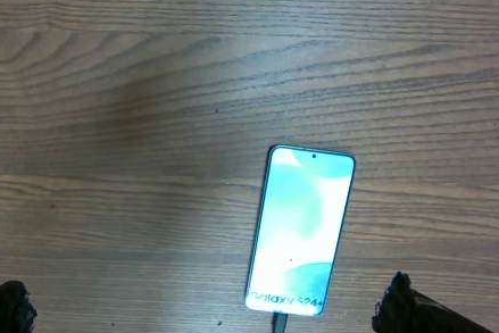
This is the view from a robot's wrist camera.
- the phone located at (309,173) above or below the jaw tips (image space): above
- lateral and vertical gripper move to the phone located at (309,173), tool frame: right 8.5 centimeters, down 6.9 centimeters
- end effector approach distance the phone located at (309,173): 21.6 centimeters
